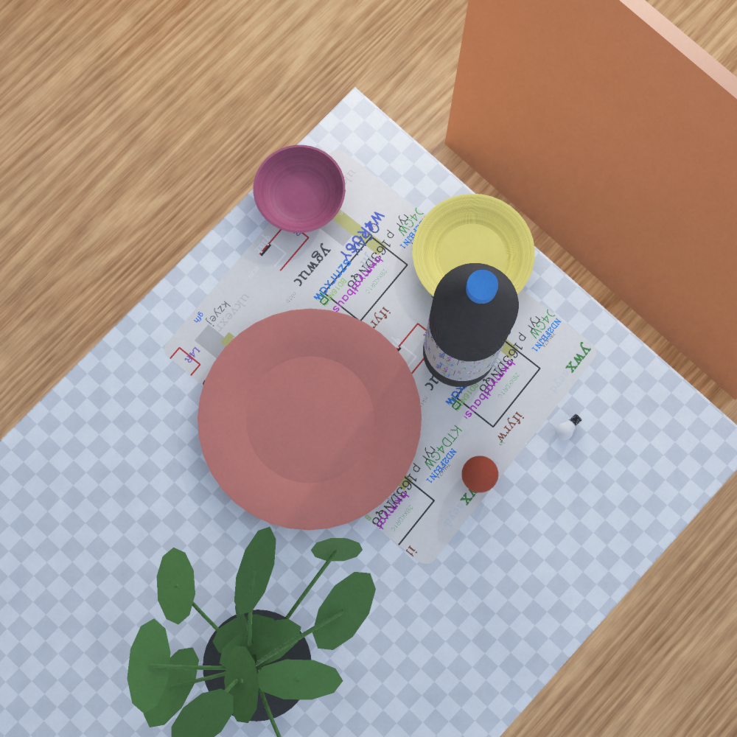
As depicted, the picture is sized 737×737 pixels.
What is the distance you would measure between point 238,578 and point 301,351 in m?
0.384

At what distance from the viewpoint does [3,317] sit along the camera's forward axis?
86.71 inches

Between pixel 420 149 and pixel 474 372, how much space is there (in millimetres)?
316

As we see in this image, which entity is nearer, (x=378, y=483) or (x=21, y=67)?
(x=378, y=483)

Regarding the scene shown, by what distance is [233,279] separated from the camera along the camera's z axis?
5.035 feet

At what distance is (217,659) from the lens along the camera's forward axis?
1.347m

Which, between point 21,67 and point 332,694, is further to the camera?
point 21,67

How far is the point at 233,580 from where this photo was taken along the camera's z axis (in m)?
1.466

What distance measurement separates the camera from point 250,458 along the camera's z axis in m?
1.486

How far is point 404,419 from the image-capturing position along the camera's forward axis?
1.488 metres

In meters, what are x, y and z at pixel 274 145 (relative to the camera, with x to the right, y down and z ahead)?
(-0.168, -0.399, 2.264)

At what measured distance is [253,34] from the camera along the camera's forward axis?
230.5cm

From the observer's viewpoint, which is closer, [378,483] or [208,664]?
[208,664]

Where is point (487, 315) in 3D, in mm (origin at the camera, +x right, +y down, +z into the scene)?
(117, -53, 1246)

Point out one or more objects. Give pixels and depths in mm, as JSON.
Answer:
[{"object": "ball", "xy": [480, 474], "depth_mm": 1447}, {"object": "bulb", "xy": [567, 427], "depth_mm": 1481}]

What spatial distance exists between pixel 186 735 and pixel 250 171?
130.8 centimetres

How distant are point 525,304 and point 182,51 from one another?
105.8 cm

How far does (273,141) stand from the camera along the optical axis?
226.5 cm
